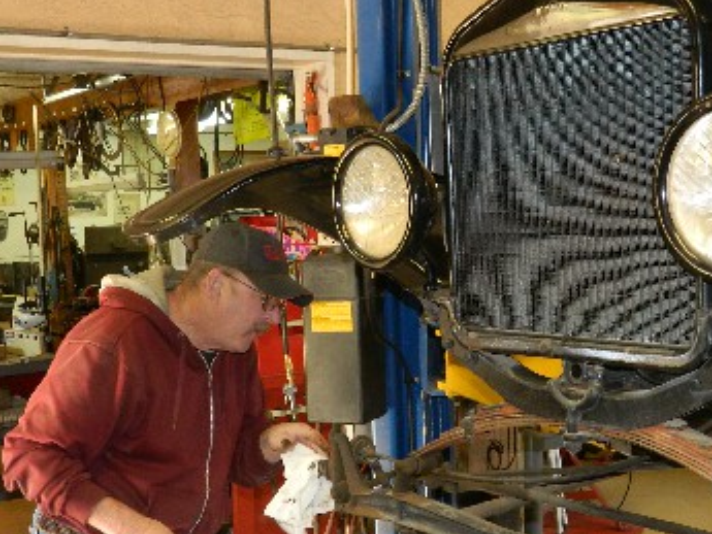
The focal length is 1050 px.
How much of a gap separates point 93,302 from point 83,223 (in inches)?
99.5

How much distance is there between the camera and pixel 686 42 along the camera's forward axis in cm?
138

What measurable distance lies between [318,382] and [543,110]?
0.98 m

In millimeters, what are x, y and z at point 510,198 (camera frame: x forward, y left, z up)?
(1704, -254, 111)

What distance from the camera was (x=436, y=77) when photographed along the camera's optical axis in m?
2.39

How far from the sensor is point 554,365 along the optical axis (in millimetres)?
1778

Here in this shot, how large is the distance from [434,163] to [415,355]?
2.12 ft

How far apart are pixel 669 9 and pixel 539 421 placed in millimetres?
676

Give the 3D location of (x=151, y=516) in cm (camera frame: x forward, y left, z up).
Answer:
(252, 48, -60)

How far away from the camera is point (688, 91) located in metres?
1.38

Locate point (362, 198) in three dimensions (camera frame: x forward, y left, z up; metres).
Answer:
(1.84, -0.01, 0.12)

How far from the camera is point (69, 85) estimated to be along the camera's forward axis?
6.27m

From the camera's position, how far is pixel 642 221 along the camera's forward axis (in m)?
1.48

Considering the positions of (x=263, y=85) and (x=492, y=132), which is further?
(x=263, y=85)

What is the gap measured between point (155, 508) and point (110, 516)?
1.00ft

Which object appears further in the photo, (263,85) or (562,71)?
(263,85)

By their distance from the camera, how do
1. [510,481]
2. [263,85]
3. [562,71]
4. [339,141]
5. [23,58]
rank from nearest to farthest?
1. [562,71]
2. [510,481]
3. [339,141]
4. [23,58]
5. [263,85]

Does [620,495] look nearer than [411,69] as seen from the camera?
No

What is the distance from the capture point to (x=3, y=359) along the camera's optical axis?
482 cm

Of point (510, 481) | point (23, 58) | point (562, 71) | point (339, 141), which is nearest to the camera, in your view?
point (562, 71)

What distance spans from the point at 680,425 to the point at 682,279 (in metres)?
0.29

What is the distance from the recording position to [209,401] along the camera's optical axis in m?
2.64

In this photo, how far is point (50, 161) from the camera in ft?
12.2
